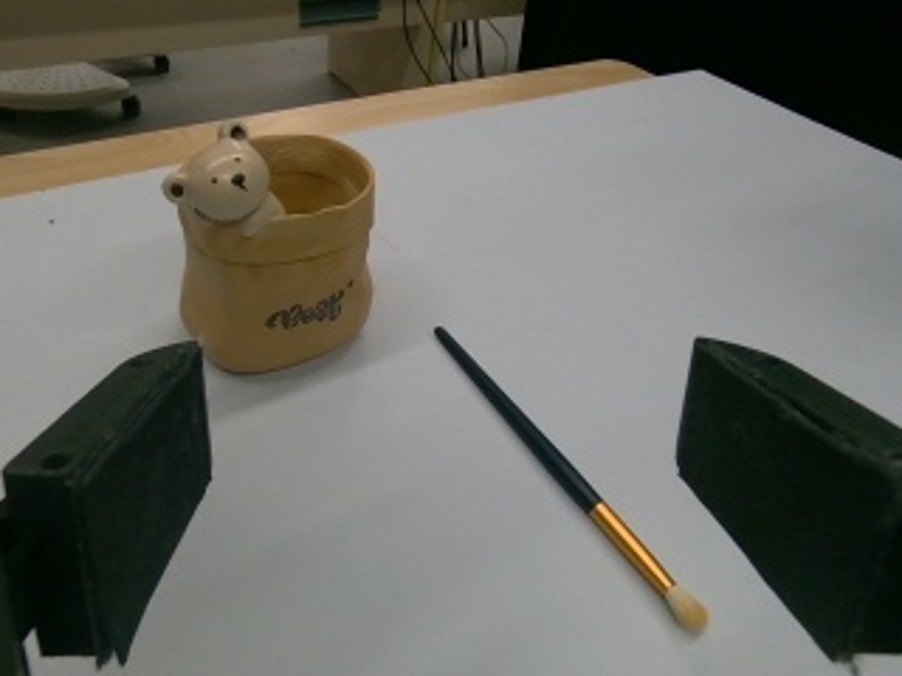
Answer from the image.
[request] What does the cup measure lengthwise?
[reply] 10.0 cm
[request] Grasp planning: width of the cup?
[reply] 7.1 cm
[request] the depth at the paintbrush?
[reply] 23.6 cm
